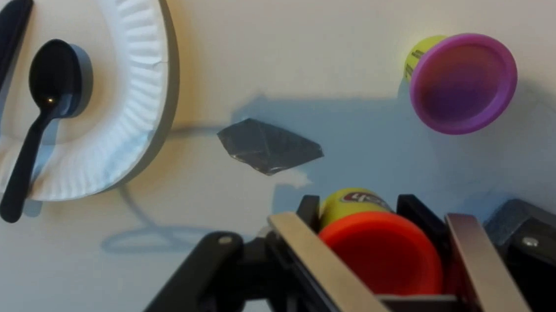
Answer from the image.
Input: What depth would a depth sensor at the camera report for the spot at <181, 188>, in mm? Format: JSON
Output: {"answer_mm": 287}
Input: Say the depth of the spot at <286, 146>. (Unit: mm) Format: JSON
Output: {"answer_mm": 261}
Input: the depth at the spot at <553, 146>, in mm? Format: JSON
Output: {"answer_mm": 236}
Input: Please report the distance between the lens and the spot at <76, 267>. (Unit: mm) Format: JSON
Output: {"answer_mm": 339}
